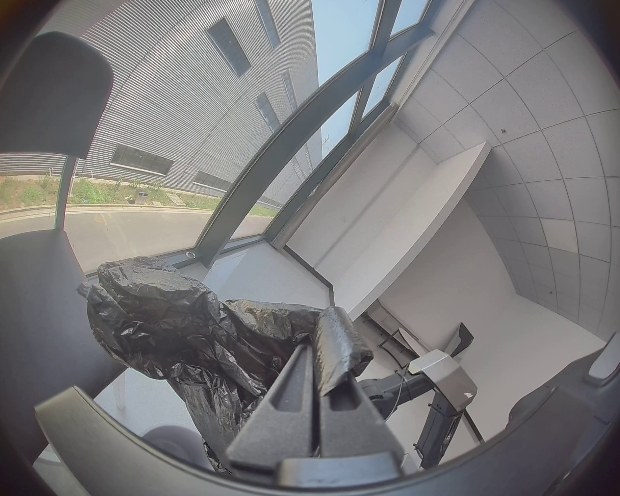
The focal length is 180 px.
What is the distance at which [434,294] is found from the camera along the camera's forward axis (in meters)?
2.475

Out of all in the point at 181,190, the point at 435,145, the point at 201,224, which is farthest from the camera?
the point at 435,145

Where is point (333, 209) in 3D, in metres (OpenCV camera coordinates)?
(0.365, -0.617, 2.719)

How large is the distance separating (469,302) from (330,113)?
11.853ft

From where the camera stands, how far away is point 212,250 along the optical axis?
1144 mm

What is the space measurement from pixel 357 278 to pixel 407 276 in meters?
0.996

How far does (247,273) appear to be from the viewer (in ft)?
5.058

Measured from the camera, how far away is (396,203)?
101.25 inches

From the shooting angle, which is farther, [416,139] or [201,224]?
[416,139]

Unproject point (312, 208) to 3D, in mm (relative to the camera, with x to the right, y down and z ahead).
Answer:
(32, -597, 2578)

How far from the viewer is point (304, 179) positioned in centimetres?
239.5

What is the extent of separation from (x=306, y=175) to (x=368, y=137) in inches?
43.24

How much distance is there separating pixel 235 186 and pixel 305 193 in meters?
1.546

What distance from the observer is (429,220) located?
154.3cm

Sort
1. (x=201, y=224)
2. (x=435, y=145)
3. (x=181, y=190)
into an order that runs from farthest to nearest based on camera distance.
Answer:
(x=435, y=145)
(x=201, y=224)
(x=181, y=190)

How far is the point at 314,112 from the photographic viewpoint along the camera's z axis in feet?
3.160

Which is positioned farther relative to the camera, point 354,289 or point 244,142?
point 354,289

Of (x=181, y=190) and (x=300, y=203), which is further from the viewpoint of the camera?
(x=300, y=203)

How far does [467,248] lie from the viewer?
7.641 ft

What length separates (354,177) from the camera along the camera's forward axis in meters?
2.606

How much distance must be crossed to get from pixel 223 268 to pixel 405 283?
8.469ft

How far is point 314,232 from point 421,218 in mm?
1609

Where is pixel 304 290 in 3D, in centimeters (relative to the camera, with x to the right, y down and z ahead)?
(-7.6, 53.2, 216.6)
